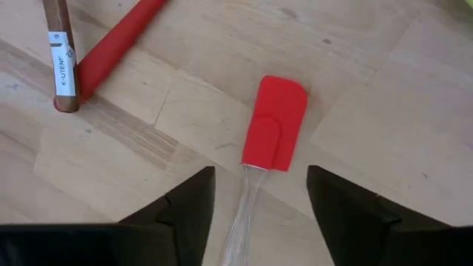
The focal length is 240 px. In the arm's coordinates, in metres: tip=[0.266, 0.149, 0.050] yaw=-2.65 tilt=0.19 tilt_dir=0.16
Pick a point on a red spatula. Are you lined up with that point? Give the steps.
Red spatula: pixel (273, 123)
Where the gripper would land: (267, 141)
Offset right in the picture ≈ 0.004 m
Offset up in the picture ≈ 0.012 m
Picture right, in the arm's axes = (cos(yaw), sin(yaw)) = (cos(-2.65), sin(-2.65)) = (-0.882, -0.472)
Picture up, in the arm's axes = (-sin(yaw), cos(yaw)) = (0.472, -0.882)
Move = offset right · picture right + offset up · picture up = 0.004 · (-0.882, -0.472) + 0.012 · (0.472, -0.882) = (0.002, -0.012) m
New position = tip + move = (0.266, 0.149) + (0.002, -0.012) = (0.268, 0.137) m
Length of the move = √(0.002² + (-0.012)²) = 0.012 m
Lined up (within 0.02 m)? 0.012 < 0.02, so yes
